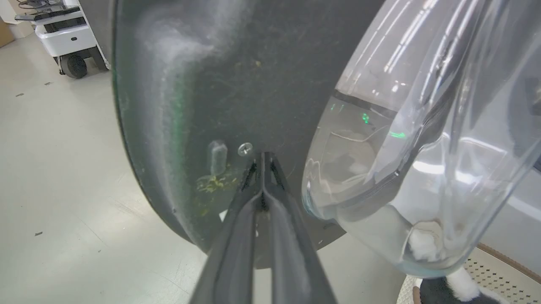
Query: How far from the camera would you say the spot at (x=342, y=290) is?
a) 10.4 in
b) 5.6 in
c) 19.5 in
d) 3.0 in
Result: c
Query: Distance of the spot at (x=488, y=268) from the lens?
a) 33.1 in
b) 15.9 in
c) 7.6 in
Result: b
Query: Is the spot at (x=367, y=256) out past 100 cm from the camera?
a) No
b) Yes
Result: a
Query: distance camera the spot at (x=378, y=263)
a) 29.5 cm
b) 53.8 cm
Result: b
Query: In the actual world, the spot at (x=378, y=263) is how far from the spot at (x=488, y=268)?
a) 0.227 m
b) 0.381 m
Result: a
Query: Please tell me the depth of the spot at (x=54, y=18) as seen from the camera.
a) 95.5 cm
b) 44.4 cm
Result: a
